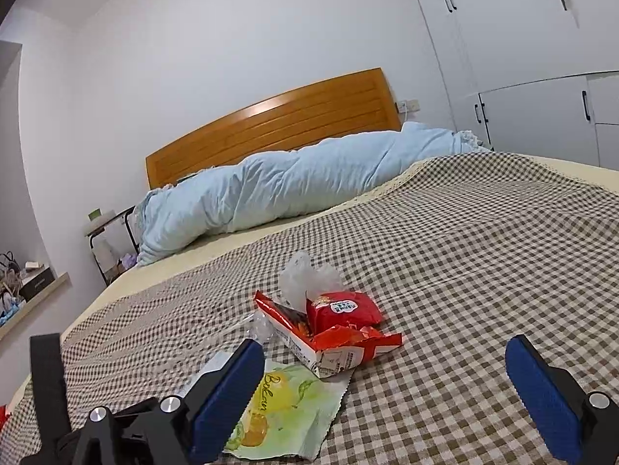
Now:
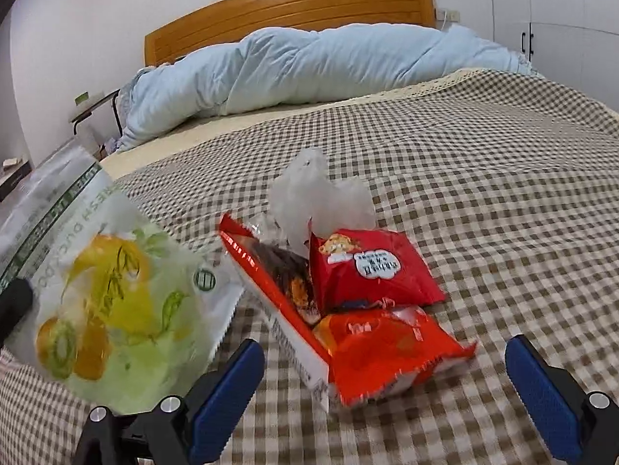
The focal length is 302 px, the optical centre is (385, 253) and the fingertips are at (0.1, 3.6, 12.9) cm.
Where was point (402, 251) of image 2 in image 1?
[360, 300]
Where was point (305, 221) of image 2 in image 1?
[303, 294]
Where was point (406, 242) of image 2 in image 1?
[365, 296]
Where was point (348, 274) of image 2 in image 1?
[327, 313]
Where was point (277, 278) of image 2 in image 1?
[290, 320]
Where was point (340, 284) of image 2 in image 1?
[324, 319]
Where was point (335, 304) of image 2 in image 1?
[321, 329]
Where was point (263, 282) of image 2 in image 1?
[282, 320]
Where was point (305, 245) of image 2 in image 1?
[304, 307]
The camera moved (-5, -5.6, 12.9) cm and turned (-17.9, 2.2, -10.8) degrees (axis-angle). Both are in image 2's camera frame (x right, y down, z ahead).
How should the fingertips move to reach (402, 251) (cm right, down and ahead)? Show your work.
In image 1: (360, 300)
Lens distortion: small
Without the rotation = (360, 300) rotated by (17.9, -2.2, 10.8) degrees = (349, 199)
Parallax in x = 349 - 402 = -53 px
Pixels from centre = 349 - 385 = -36 px
Depth = (focal length * move right - pixels from centre * move ahead) / parallax = (302 * (-5) - (-36) * 12.9) / (-53) = (-1510 - (-464.4)) / (-53) = -1045.6 / (-53) = 19.7 cm
Right of the camera = (x - centre x) * depth / focal length = (402 - 385) * 19.7 / 302 = 1.1 cm
Down from the camera = (y - centre y) * depth / focal length = (251 - 253) * 19.7 / 302 = -0.1 cm
From the fingertips = (right, down, depth) - fingertips = (1.1, -0.1, 19.7) - (0.1, 3.6, 12.9) = (1.0, -3.7, 6.8) cm
Between the fingers? no
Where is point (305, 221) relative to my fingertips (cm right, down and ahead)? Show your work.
In image 1: (303, 294)
Lens distortion: too large to triangulate
Depth: about 19.7 cm
Right of the camera: about -5.4 cm
Down from the camera: about -2.2 cm
From the fingertips = (right, down, depth) - fingertips = (-5.4, -2.2, 19.7) - (0.1, 3.6, 12.9) = (-5.5, -5.8, 6.8) cm
Between the fingers? no
